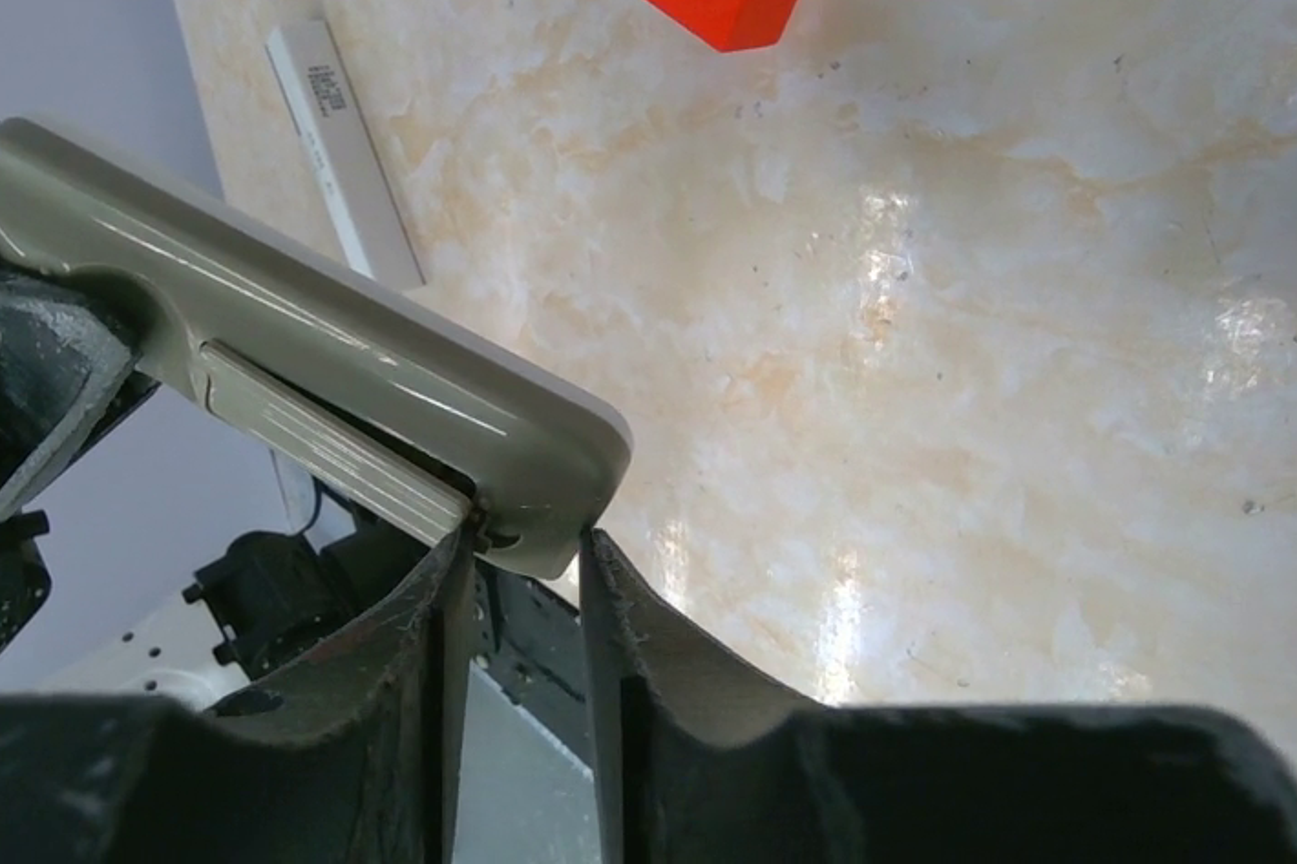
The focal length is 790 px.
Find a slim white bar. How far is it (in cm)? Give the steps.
Pixel: (342, 154)
Edges: (314, 169), (374, 146)
Apparent size = sqrt((374 - 314)^2 + (169 - 146)^2) = 64 px
Physical size ≈ 3.4 cm
Distance = focal length * physical size / apparent size = 790 * 3.4 / 64 = 42.0 cm
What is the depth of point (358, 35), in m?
0.402
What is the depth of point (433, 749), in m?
0.094
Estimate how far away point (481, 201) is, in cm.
37.2
